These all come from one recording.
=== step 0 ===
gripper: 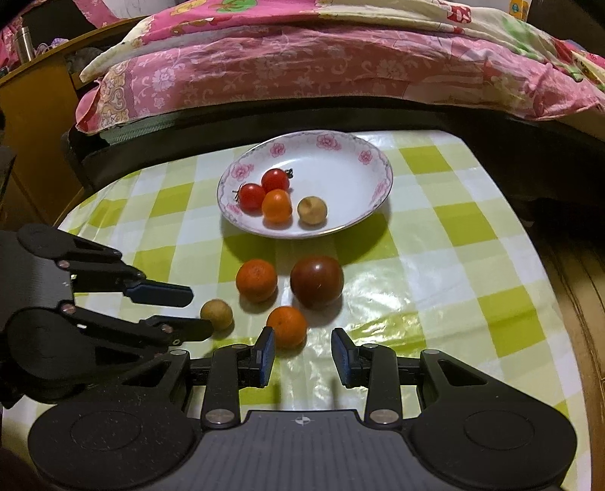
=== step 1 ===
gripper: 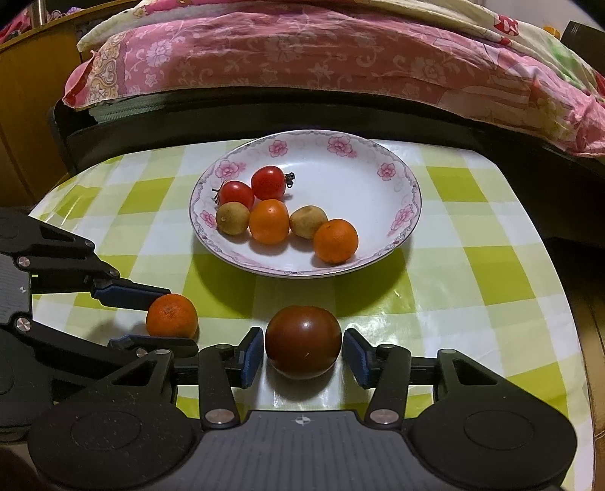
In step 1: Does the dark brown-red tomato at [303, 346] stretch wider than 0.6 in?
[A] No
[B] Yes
[B] Yes
